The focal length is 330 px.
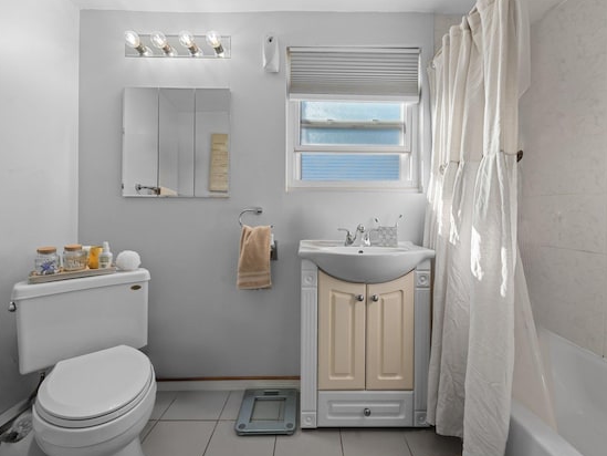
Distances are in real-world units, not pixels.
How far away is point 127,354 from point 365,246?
1284mm

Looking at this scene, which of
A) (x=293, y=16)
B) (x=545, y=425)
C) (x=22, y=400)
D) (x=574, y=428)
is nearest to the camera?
(x=545, y=425)

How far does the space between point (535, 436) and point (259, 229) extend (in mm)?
1431

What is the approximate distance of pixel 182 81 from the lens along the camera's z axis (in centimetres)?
203

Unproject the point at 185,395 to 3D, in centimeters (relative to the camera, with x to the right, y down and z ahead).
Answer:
(-70, 99, 199)

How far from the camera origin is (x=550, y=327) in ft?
5.78

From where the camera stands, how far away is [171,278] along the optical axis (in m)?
2.05

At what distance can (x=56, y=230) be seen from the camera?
6.18ft

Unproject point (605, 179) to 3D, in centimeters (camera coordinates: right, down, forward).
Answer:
(133, -21, 144)

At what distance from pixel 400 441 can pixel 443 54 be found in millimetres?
1900

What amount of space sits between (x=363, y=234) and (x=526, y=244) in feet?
3.07

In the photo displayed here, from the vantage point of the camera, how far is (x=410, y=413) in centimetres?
162

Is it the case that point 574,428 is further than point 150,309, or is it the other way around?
point 150,309

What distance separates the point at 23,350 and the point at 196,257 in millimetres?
882

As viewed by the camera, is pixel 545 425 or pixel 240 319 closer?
pixel 545 425

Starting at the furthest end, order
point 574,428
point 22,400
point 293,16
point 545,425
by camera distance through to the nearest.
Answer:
point 293,16 > point 22,400 > point 574,428 > point 545,425

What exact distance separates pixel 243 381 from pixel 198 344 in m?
0.36

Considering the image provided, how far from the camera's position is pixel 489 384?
3.80ft

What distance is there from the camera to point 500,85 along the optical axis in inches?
45.7

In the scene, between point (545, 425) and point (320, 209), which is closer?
point (545, 425)

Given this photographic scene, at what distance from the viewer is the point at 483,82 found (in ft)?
4.49

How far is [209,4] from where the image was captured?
77.1 inches

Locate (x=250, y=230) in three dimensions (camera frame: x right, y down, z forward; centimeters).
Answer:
(-30, 2, 188)
